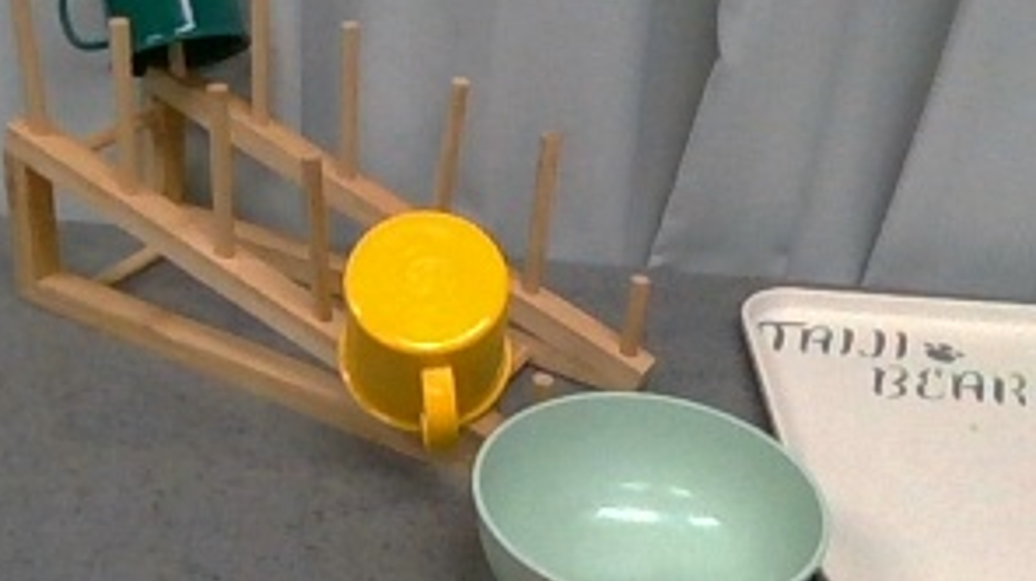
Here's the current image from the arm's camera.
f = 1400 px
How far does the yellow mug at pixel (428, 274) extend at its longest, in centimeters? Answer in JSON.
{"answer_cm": 9.5}
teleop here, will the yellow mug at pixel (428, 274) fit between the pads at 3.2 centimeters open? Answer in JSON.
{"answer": false}
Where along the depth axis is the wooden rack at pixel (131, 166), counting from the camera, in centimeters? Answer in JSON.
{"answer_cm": 69.2}
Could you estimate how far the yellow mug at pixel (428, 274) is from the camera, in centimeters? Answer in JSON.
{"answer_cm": 56.9}
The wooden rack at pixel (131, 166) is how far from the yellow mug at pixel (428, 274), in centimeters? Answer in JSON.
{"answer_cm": 20.4}
